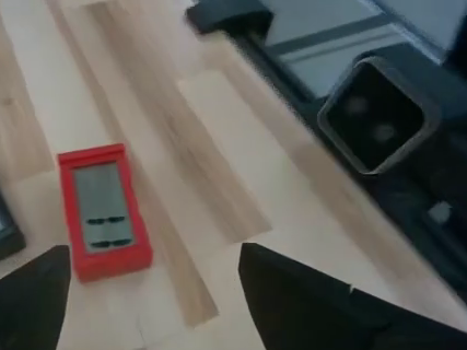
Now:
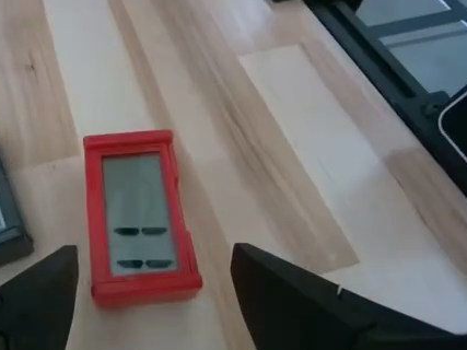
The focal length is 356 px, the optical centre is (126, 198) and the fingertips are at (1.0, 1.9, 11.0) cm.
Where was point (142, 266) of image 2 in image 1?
[109, 245]
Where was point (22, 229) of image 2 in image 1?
[15, 227]
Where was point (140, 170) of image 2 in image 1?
[102, 175]
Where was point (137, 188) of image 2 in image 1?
[101, 189]
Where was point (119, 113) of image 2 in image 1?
[82, 132]
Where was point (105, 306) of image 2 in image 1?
[83, 276]
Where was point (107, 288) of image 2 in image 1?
[84, 262]
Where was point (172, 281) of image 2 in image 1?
[132, 254]
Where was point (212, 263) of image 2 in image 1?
[162, 238]
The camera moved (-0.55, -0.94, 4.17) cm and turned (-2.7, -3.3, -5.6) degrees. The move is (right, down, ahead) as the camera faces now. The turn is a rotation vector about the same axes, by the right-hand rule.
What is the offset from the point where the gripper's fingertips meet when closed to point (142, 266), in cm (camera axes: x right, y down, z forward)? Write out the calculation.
In image 1: (109, 245)
Lens distortion: small
Without the rotation = (109, 245) rotated by (2.7, 3.3, 5.6) degrees = (126, 227)
Shift in y = 227 − 266 = -39 px
Pixels from centre = 227 − 198 = 29 px
Depth = (focal length × move down − pixels from centre × move ahead) / shift = (356 × (-0.94) − 29 × 4.17) / (-39) = (-334.64 − 120.93) / (-39) = -455.57 / (-39) = 11.7 cm
Right of the camera = (x − centre x) × depth / focal length = (142 − 126) × 11.7 / 356 = 0.5 cm
Down from the camera = (y − centre y) × depth / focal length = (266 − 198) × 11.7 / 356 = 2.2 cm
From the fingertips = (right, down, depth) − fingertips = (0.5, 2.2, 11.7) − (1.0, 1.9, 11.0) = (-0.5, 0.3, 0.7) cm
Between the fingers? maybe
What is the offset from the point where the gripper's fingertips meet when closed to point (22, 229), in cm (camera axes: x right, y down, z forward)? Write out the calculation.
In image 1: (15, 227)
Lens distortion: small
Without the rotation = (15, 227) rotated by (2.7, 3.3, 5.6) degrees = (36, 200)
Shift in y = 200 − 229 = -29 px
Pixels from centre = 200 − 198 = 2 px
Depth = (focal length × move down − pixels from centre × move ahead) / shift = (356 × (-0.94) − 2 × 4.17) / (-29) = (-334.64 − 8.34) / (-29) = -342.98 / (-29) = 11.8 cm
Right of the camera = (x − centre x) × depth / focal length = (22 − 126) × 11.8 / 356 = -3.4 cm
Down from the camera = (y − centre y) × depth / focal length = (229 − 198) × 11.8 / 356 = 1.0 cm
From the fingertips = (right, down, depth) − fingertips = (-3.4, 1.0, 11.8) − (1.0, 1.9, 11.0) = (-4.4, -0.9, 0.8) cm
Between the fingers? maybe
